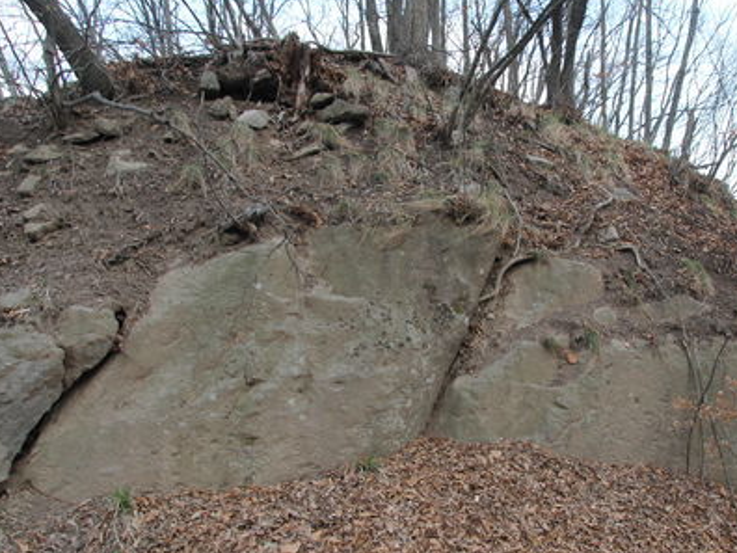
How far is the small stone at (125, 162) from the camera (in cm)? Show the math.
Endpoints: (106, 166), (149, 166)
Physical size ≈ 37.5 cm
Size in pixels = 149 - 106 = 43 px
Focal length ≈ 500 px
Depth = focal length · physical size / size in pixels = 500 · 37.5 / 43 = 436.0 cm
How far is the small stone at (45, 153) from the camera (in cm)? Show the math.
Endpoints: (22, 156), (62, 151)
Physical size ≈ 35.9 cm
Size in pixels = √((62 - 22)² + (156 - 151)²) = 40 px
Depth = focal length · physical size / size in pixels = 500 · 35.9 / 40 = 448.8 cm
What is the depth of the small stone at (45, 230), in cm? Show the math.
Endpoints: (23, 228), (63, 225)
Physical size ≈ 31.0 cm
Size in pixels = √((63 - 23)² + (228 - 225)²) = 40 px
Depth = focal length · physical size / size in pixels = 500 · 31.0 / 40 = 387.5 cm
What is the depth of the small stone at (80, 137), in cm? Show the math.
Endpoints: (63, 141), (102, 134)
Physical size ≈ 36.2 cm
Size in pixels = √((102 - 63)² + (141 - 134)²) = 40 px
Depth = focal length · physical size / size in pixels = 500 · 36.2 / 40 = 452.5 cm
